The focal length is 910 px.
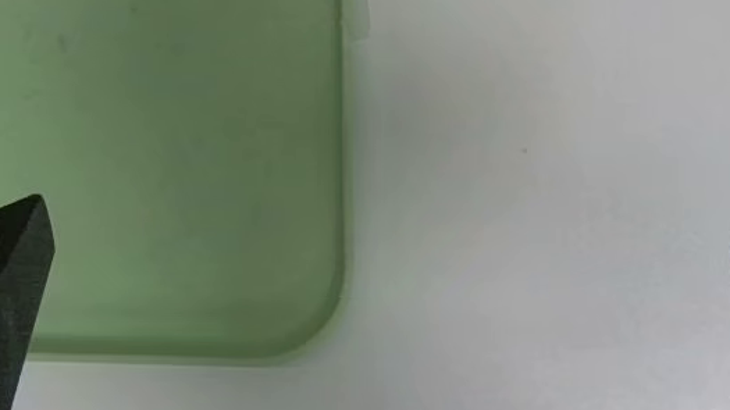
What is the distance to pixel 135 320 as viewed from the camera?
32.2cm

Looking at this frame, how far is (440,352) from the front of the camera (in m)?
0.31

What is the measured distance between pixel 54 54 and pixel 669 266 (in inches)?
8.89

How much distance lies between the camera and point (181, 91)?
1.048 ft

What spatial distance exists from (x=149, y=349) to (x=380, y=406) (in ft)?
0.28

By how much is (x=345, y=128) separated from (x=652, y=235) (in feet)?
0.35

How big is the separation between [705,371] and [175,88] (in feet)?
0.66

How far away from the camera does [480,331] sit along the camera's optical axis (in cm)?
30.5

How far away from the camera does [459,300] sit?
30.6 cm

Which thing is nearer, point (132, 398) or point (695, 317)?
point (695, 317)

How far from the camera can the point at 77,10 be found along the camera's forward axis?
0.33m

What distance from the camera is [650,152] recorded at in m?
0.30

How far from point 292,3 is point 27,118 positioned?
0.11 m

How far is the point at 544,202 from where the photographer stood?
30.2 cm

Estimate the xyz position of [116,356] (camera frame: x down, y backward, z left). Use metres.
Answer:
(0.055, -0.322, 0.091)

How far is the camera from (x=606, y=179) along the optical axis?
11.80 inches

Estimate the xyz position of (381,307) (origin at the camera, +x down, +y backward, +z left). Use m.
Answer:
(0.036, -0.310, -0.005)

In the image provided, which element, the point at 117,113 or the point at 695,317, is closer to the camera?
the point at 695,317

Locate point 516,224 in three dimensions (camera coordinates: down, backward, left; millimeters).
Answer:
(7, -304, -50)

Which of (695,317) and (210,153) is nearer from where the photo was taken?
(695,317)

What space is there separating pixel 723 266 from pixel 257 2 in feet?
0.58
